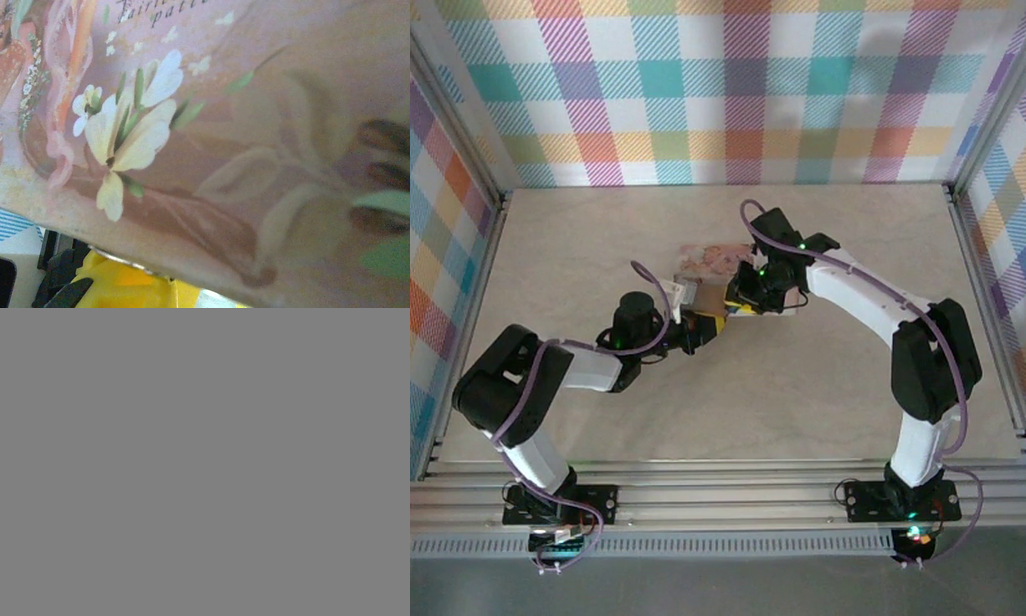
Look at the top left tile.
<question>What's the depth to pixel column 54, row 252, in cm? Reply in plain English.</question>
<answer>Pixel column 54, row 252 sits 15.6 centimetres from the camera.</answer>
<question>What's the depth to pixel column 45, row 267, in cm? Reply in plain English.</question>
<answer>Pixel column 45, row 267 sits 15.3 centimetres from the camera.</answer>
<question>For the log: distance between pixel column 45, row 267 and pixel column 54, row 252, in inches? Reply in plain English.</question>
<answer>Pixel column 45, row 267 and pixel column 54, row 252 sit about 0.3 inches from each other.</answer>
